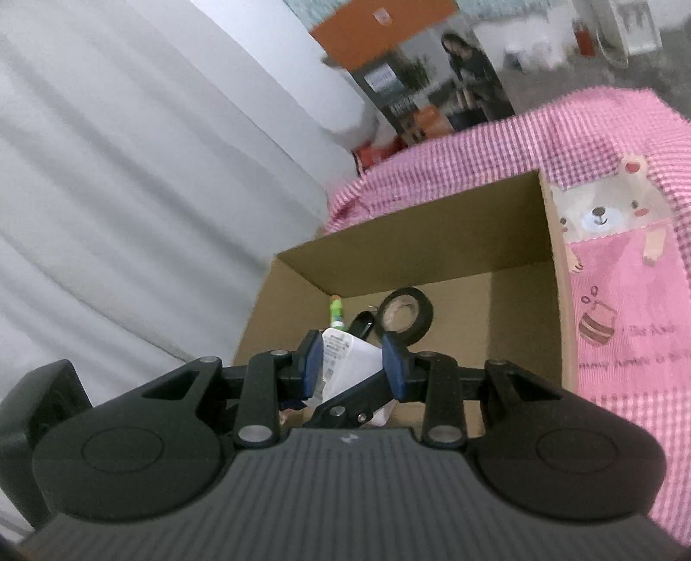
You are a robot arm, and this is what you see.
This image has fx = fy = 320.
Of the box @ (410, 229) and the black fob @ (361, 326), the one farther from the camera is the black fob.
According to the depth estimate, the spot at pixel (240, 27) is 109.5 centimeters from the camera.
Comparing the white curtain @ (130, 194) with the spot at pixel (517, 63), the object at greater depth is the spot at pixel (517, 63).
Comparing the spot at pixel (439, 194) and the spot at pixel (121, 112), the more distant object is the spot at pixel (121, 112).
